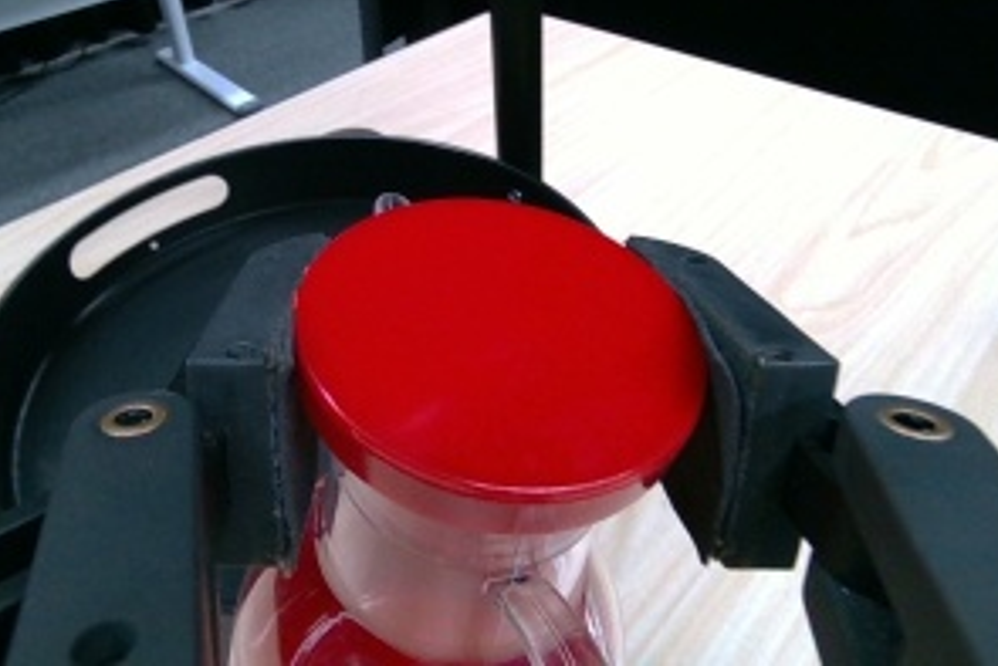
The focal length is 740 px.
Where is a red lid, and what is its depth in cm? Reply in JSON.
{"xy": [505, 360], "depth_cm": 7.9}
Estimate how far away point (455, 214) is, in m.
0.10
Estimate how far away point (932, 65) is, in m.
0.81
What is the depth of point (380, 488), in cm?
7.2
